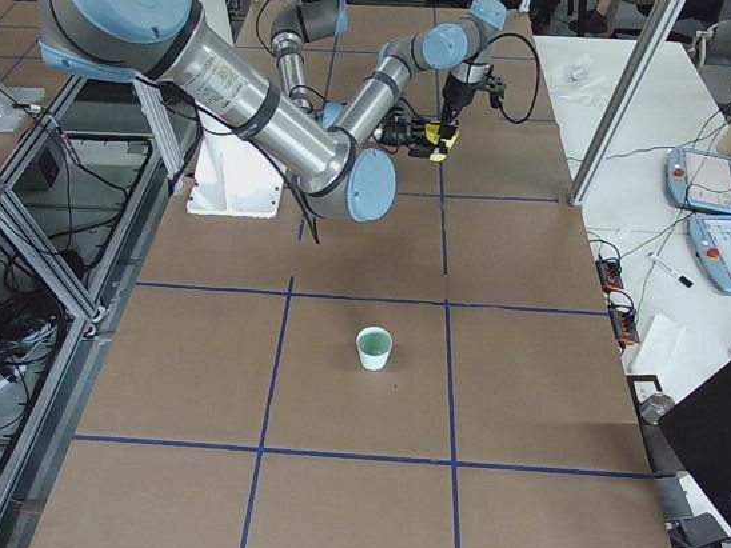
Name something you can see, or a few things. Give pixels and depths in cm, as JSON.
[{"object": "orange black connector block", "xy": [622, 310], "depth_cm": 129.5}, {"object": "black monitor", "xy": [728, 428], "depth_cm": 82.3}, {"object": "metal cup", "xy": [655, 404], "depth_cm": 109.6}, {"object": "clear plastic bag", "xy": [574, 79], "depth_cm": 196.1}, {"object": "aluminium frame post", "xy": [659, 22], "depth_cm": 101.7}]
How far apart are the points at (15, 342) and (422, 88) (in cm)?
186.2
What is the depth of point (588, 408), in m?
1.073
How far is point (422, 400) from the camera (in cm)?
108.6
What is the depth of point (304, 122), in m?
0.738
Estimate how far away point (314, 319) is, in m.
1.208
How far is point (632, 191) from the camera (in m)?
1.631
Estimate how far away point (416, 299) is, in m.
1.241
